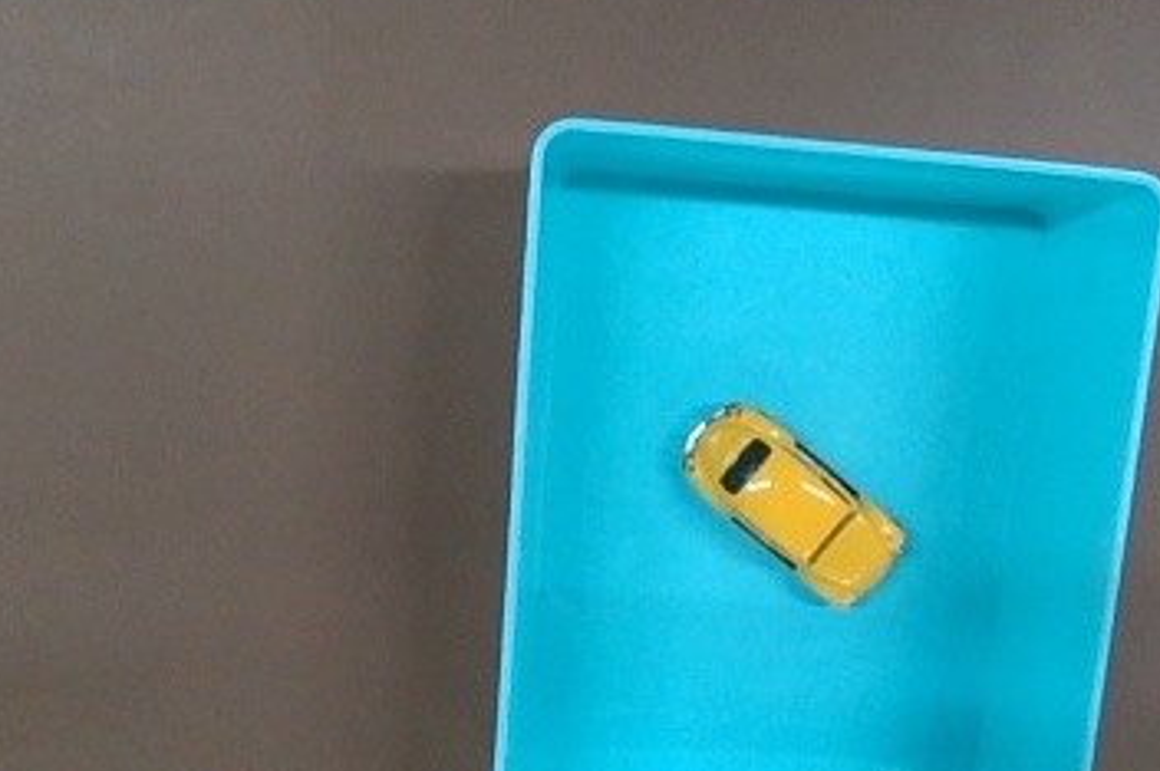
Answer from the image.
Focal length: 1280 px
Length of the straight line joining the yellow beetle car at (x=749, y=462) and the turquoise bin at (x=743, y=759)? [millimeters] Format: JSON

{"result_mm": 155}

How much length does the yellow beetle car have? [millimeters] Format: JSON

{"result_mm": 103}

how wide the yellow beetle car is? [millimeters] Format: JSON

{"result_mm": 42}

